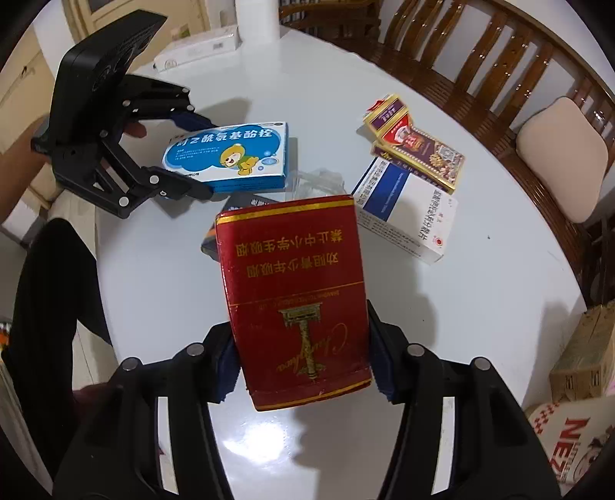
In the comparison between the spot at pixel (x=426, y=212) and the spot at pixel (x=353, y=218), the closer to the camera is the spot at pixel (x=353, y=218).
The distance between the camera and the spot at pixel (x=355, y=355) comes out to 90 mm.
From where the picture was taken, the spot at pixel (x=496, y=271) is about 165 mm away.
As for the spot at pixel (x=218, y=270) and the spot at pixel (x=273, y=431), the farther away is the spot at pixel (x=218, y=270).
